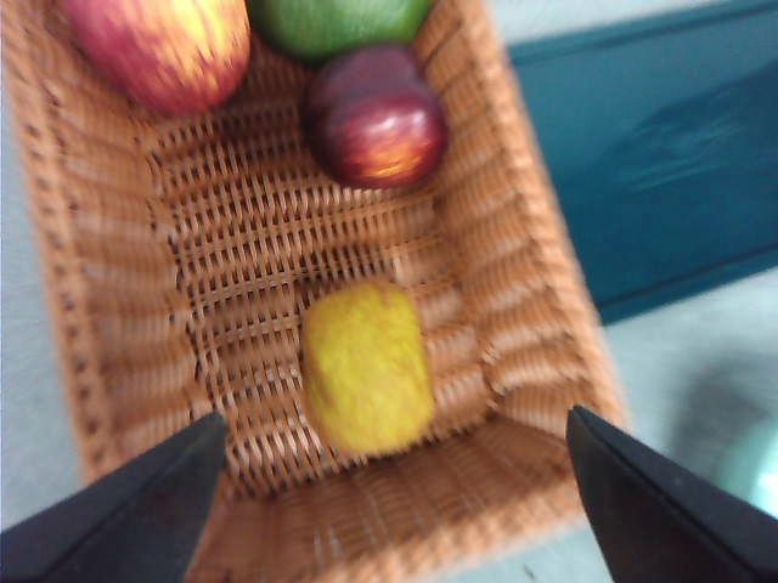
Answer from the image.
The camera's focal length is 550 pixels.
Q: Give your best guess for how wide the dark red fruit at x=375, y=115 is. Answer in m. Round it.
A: The dark red fruit at x=375, y=115: about 0.06 meters.
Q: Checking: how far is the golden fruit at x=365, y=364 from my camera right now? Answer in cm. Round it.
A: Roughly 21 centimeters from the viewpoint.
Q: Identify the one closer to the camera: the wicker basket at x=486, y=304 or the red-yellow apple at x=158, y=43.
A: The red-yellow apple is closer to the camera.
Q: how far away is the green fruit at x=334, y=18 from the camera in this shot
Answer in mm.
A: Around 242 millimeters.
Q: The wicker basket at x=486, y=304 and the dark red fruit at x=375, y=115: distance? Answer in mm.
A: Approximately 99 millimeters.
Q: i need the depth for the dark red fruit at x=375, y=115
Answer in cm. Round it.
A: Estimated at 23 centimeters.
